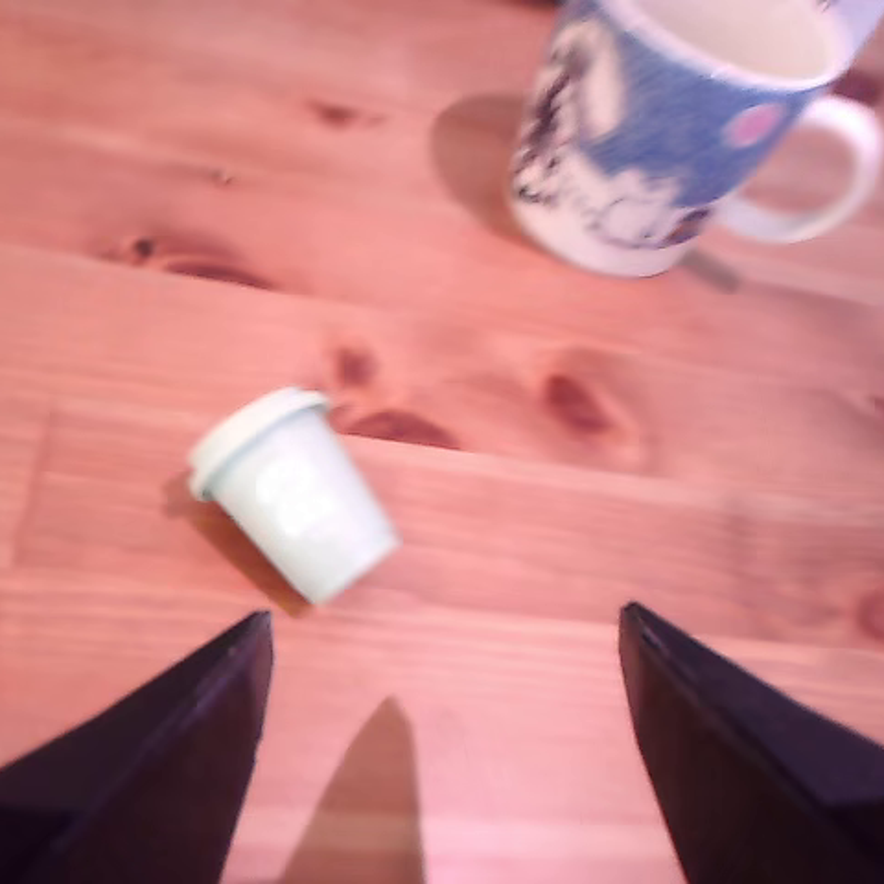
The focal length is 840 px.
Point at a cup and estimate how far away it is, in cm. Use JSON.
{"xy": [663, 100], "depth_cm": 22.8}
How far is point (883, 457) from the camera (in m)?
0.27
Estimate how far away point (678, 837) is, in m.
0.11
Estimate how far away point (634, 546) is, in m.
0.23
